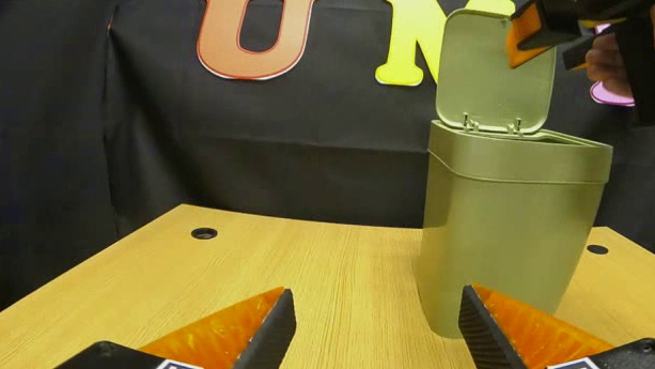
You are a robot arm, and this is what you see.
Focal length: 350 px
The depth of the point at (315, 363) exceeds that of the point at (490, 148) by 4.5 cm.
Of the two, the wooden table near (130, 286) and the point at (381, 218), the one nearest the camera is the wooden table near (130, 286).
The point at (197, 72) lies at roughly 69.3 cm from the camera.
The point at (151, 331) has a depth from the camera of 33.0 cm.
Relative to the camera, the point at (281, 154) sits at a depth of 72.5 cm.
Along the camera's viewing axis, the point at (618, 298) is 35.6 cm out.
